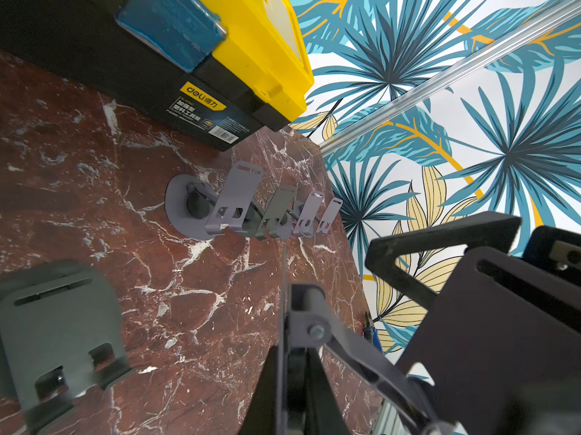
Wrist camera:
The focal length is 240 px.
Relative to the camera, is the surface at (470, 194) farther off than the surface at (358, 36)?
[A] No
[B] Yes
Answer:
B
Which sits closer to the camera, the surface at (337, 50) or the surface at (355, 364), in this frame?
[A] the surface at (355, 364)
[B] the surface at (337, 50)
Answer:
A
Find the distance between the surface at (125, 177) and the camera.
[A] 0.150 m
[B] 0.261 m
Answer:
B
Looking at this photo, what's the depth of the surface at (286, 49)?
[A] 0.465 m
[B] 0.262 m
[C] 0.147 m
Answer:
B
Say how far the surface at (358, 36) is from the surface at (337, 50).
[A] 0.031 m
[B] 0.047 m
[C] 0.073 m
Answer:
B
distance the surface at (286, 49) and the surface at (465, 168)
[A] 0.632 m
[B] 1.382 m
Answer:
A
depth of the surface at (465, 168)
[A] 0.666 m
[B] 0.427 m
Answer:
A
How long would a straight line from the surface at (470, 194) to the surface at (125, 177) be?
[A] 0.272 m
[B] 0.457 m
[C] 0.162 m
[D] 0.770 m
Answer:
D
